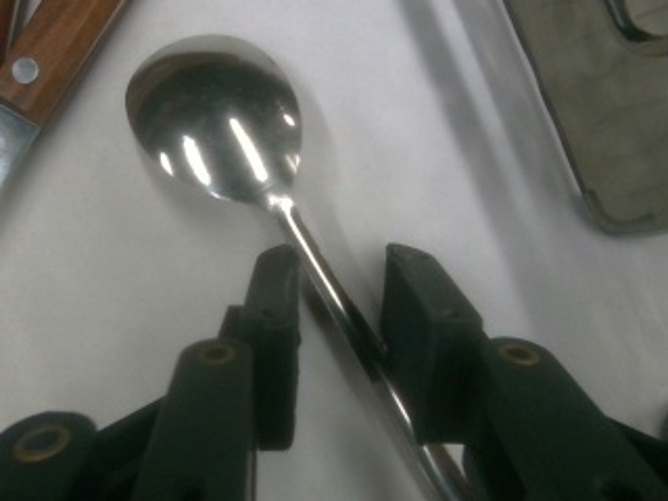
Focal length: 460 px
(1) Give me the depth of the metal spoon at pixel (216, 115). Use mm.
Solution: 100 mm
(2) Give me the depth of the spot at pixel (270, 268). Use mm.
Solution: 85 mm
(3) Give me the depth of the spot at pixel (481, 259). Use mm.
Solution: 115 mm
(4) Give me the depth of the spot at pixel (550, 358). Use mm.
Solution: 68 mm
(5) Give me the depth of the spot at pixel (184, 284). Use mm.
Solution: 109 mm
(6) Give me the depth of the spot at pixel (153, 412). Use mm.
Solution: 65 mm
